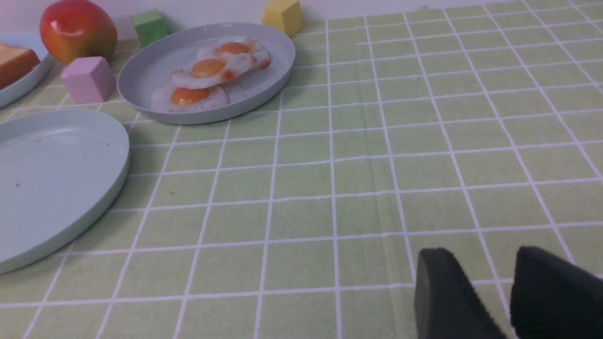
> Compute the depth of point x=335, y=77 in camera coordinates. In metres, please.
0.438 metres.
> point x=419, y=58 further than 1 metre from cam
No.
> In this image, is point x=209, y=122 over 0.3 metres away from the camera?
Yes.
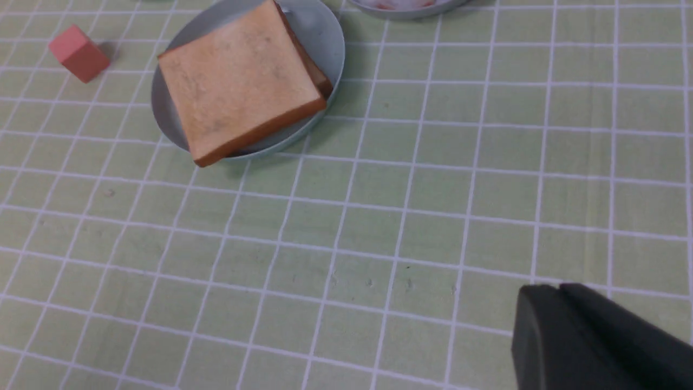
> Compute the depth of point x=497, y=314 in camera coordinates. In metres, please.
0.331 metres.
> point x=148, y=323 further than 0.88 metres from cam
No.
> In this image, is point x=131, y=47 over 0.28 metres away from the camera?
Yes.
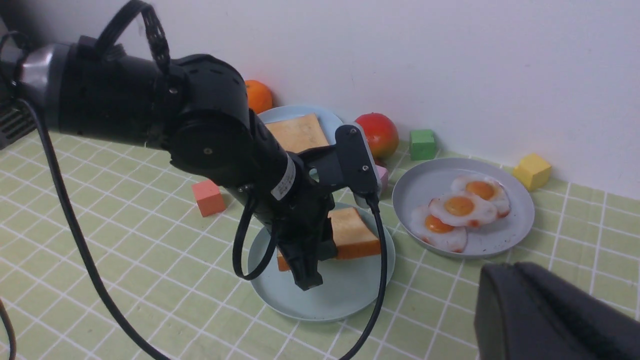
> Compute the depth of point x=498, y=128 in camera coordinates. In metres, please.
0.660 metres.
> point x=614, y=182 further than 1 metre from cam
No.
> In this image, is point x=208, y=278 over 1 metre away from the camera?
No.
